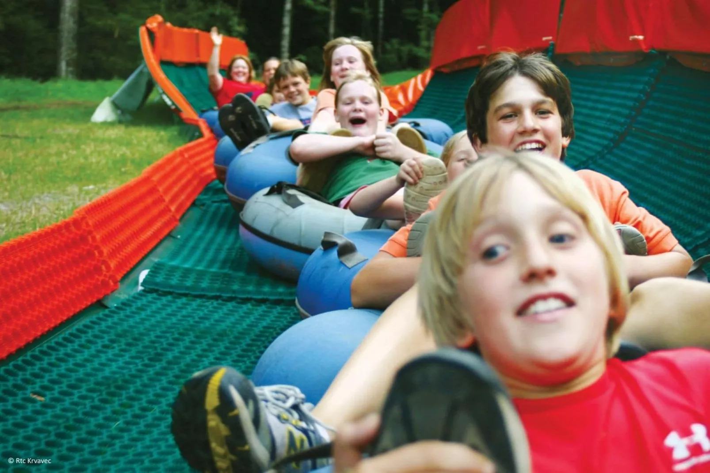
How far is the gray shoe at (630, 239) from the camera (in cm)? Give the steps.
Edge pixels: (614, 224), (646, 254)
Physical size across the line of sight ≈ 11.6 cm
Apparent size = sqrt((646 - 614)^2 + (254 - 224)^2) = 44 px
Focal length ≈ 750 px
Depth = focal length * physical size / apparent size = 750 * 11.6 / 44 = 197.7 cm
